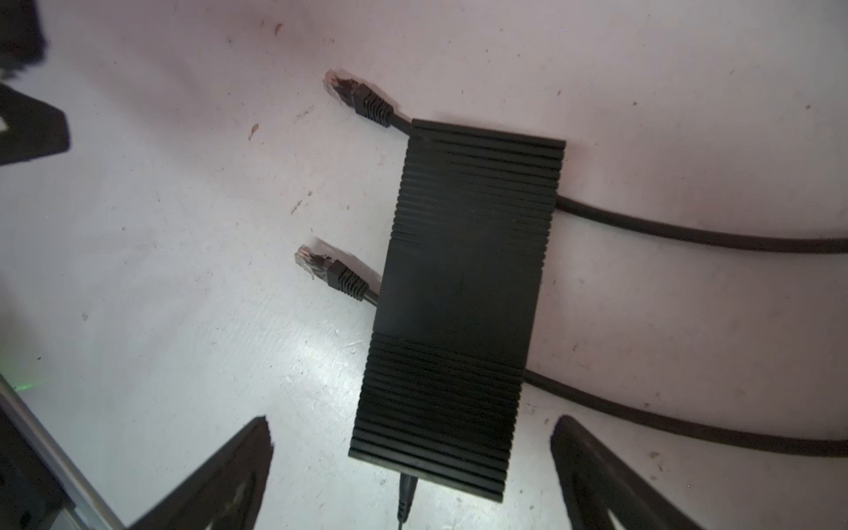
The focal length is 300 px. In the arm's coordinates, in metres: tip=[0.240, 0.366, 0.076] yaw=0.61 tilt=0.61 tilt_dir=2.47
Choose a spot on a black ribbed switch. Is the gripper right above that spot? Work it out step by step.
Black ribbed switch: pixel (463, 298)
Spot straight below the gripper: (419, 399)
Gap right in the picture ≈ 0.019 m
Gap up in the picture ≈ 0.040 m
Picture right, in the arm's axes = (cos(yaw), sin(yaw)) = (cos(0.61), sin(0.61)) = (0.820, 0.573)
Picture up, in the arm's axes = (-sin(yaw), cos(yaw)) = (-0.573, 0.820)
Move = gap right * picture right + gap up * picture up = 0.019 * (0.820, 0.573) + 0.040 * (-0.573, 0.820) = (-0.007, 0.044) m
New position = tip + move = (0.240, 0.366) + (-0.007, 0.044) = (0.233, 0.410) m
Distance to move = sqrt((-0.007)^2 + 0.044^2) = 0.045 m
Lined up (within 0.02 m)? 0.045 >= 0.02, so no
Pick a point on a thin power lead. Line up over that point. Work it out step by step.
Thin power lead: pixel (406, 500)
Spot straight below the gripper: (419, 399)
Gap right in the picture ≈ -0.009 m
Gap up in the picture ≈ -0.051 m
Picture right, in the arm's axes = (cos(yaw), sin(yaw)) = (cos(0.61), sin(0.61)) = (0.820, 0.573)
Picture up, in the arm's axes = (-sin(yaw), cos(yaw)) = (-0.573, 0.820)
Move = gap right * picture right + gap up * picture up = -0.009 * (0.820, 0.573) + (-0.051) * (-0.573, 0.820) = (0.022, -0.047) m
New position = tip + move = (0.240, 0.366) + (0.022, -0.047) = (0.262, 0.319) m
Distance to move = sqrt(0.022^2 + (-0.047)^2) = 0.052 m
Lined up before the move (within 0.02 m)? 0.052 >= 0.02, so no
